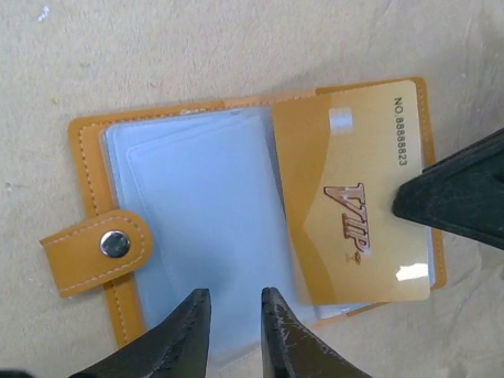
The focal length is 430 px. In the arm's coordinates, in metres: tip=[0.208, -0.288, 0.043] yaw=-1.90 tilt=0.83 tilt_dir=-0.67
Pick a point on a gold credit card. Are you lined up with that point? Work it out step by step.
Gold credit card: pixel (349, 144)
Where the gripper would land if lowered vertically: (216, 285)
Error right in the picture ≈ 0.047 m
Error up in the picture ≈ 0.055 m
Picture right, in the arm's axes = (cos(yaw), sin(yaw)) = (cos(-1.90), sin(-1.90)) = (-0.323, -0.946)
Picture up, in the arm's axes = (-sin(yaw), cos(yaw)) = (0.946, -0.323)
Move = error right × picture right + error up × picture up = 0.047 × (-0.323, -0.946) + 0.055 × (0.946, -0.323) = (0.037, -0.062) m
New position = tip + move = (0.208, -0.288) + (0.037, -0.062) = (0.245, -0.350) m
Distance to move = √(0.037² + (-0.062)²) = 0.072 m
Lined up (within 0.02 m)? 0.072 ≥ 0.02, so no
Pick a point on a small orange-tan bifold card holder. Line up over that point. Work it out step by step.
Small orange-tan bifold card holder: pixel (232, 197)
Where the gripper would land if lowered vertically: (216, 285)
Error right in the picture ≈ 0.006 m
Error up in the picture ≈ 0.035 m
Picture right, in the arm's axes = (cos(yaw), sin(yaw)) = (cos(-1.90), sin(-1.90)) = (-0.323, -0.946)
Picture up, in the arm's axes = (-sin(yaw), cos(yaw)) = (0.946, -0.323)
Move = error right × picture right + error up × picture up = 0.006 × (-0.323, -0.946) + 0.035 × (0.946, -0.323) = (0.031, -0.017) m
New position = tip + move = (0.208, -0.288) + (0.031, -0.017) = (0.239, -0.305) m
Distance to move = √(0.031² + (-0.017)²) = 0.035 m
Lined up already (within 0.02 m)? 0.035 ≥ 0.02, so no
